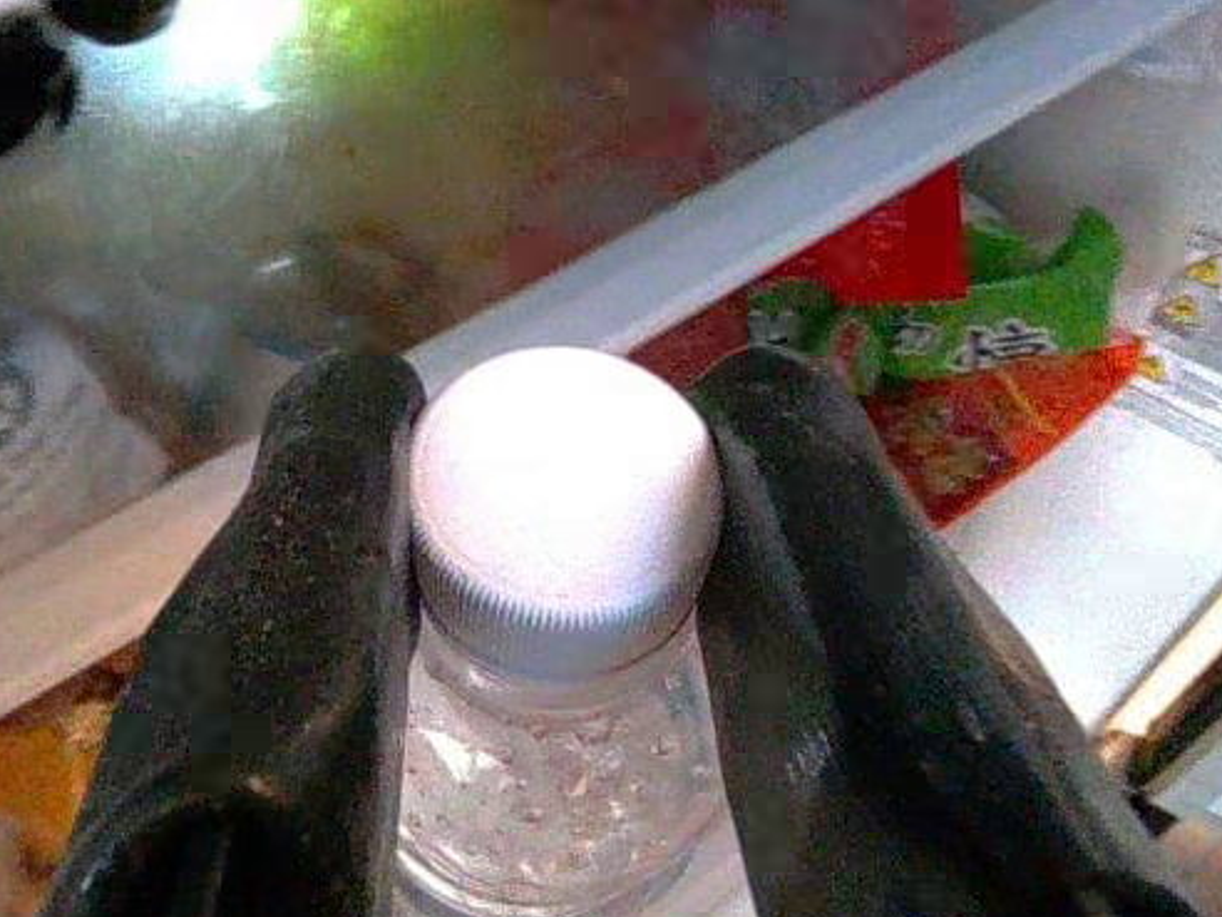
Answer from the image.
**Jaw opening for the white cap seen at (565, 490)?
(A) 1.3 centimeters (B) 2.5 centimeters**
B

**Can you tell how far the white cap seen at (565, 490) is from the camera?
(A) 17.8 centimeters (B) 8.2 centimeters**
B

